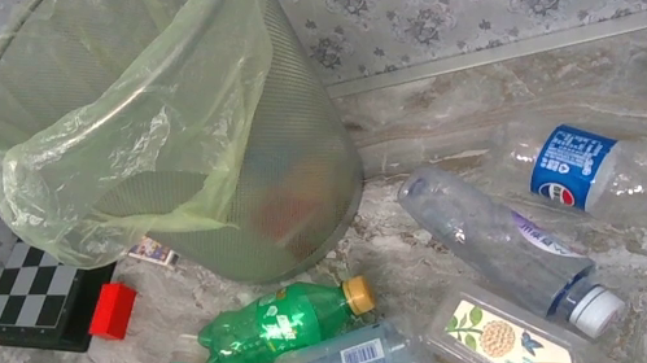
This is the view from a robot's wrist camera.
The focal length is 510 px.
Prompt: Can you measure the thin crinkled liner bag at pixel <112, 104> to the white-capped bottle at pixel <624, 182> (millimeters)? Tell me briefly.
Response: Best guess: 350 millimeters.

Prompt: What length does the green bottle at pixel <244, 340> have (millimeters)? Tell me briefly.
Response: About 152 millimeters.

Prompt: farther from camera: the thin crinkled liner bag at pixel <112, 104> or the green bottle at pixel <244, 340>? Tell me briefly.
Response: It would be the green bottle.

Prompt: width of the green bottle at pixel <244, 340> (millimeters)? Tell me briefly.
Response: Best guess: 49 millimeters.

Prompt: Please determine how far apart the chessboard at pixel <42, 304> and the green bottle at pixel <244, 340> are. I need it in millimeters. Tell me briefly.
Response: Straight line: 319 millimeters.

